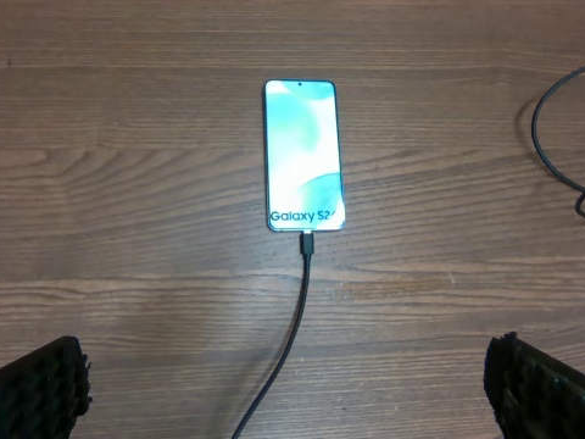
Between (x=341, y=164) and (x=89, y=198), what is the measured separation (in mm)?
248

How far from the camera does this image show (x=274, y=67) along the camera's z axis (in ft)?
1.384

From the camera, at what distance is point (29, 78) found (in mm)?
378

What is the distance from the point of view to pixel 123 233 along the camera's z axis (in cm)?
36.2

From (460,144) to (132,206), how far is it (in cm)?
34.8

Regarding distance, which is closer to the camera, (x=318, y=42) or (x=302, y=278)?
(x=302, y=278)

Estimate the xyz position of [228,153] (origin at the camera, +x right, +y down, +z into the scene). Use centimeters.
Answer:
(-6.4, -6.6, 39.4)

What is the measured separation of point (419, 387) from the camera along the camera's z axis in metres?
0.376

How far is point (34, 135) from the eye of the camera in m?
0.368

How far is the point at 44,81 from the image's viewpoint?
0.380 m

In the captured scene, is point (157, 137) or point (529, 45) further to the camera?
point (529, 45)

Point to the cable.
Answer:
(299,318)

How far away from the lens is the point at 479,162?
43.6 centimetres

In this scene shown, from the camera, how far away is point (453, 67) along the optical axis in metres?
0.457

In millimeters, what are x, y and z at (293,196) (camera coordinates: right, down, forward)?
(0, -22, 386)

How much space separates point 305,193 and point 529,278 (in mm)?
250

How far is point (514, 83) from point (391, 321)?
313 mm

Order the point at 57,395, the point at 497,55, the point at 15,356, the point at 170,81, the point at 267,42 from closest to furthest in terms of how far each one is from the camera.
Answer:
the point at 57,395 → the point at 15,356 → the point at 170,81 → the point at 267,42 → the point at 497,55
